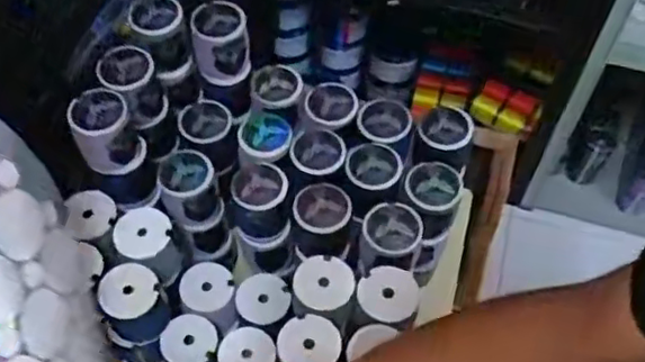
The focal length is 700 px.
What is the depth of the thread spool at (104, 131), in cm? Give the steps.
Edge pixels: (86, 90), (122, 173)
Real size: about 8.9 cm
Apparent size = sqrt((122 - 86)^2 + (173 - 90)^2) = 90 px
Depth = focal length * real size / apparent size = 700 * 8.9 / 90 = 69.2 cm
